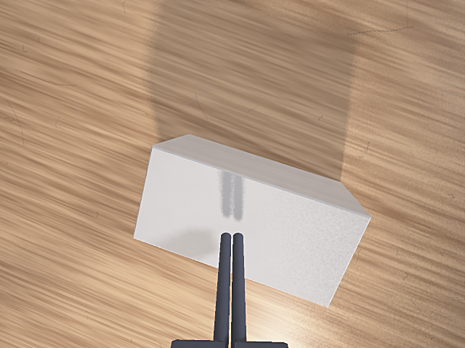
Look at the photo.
Input: You're trying to reach the block at pixel 257,203. Move left or right? Use a full sentence.
Output: Relative to the end effector, the block at pixel 257,203 falls on the right.
Input: I need to line up with point 317,330. How far sideways? Use a full sentence.
Output: Measured sideways from the fingers, the position of point 317,330 is 64 mm right.
Input: Where does point 399,135 sit relative to the end effector, in its frame, along all three axes? Use a full sentence.
Output: Using the gripper's own axes, the move from the fingertips to point 399,135 is 99 mm right, 26 mm up and 64 mm forward.
Input: How far does the block at pixel 257,203 lie from the point of view of this shot? Use a full sentence.
Output: From the viewpoint of this photo, the block at pixel 257,203 is 122 mm away.
Input: how far left or right do the fingers have to go to be in line with point 7,208
Use a full sentence.
Output: Laterally, point 7,208 lies away from the gripper tips by 184 mm left.
